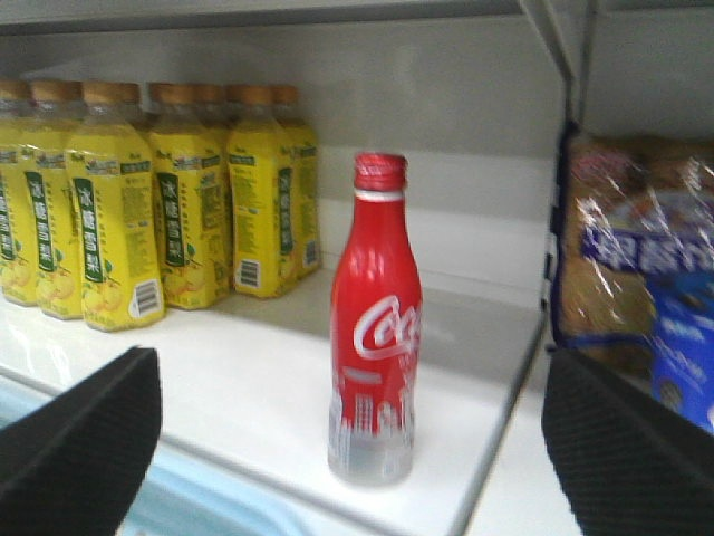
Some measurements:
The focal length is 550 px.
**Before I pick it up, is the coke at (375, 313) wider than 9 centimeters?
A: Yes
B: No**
B

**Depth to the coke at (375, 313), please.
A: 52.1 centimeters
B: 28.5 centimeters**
B

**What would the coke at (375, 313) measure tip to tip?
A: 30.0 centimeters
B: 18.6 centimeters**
B

